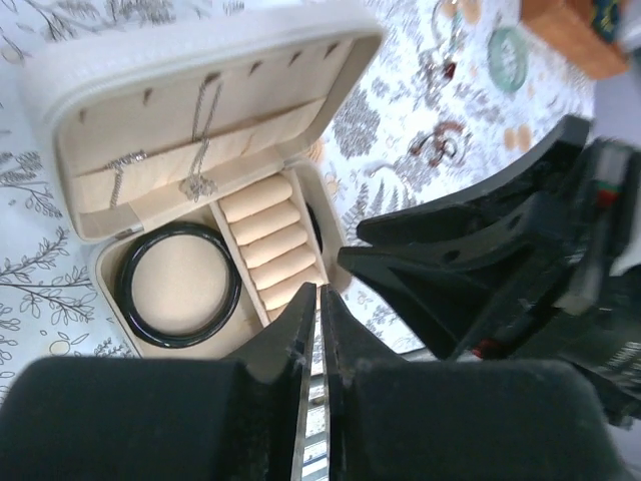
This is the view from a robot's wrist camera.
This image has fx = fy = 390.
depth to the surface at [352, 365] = 7.5 centimetres.
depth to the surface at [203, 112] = 17.7 centimetres.
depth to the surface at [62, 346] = 20.6 centimetres.
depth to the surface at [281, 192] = 25.7 centimetres.
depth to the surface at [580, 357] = 14.3 centimetres.
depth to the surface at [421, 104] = 37.8 centimetres.
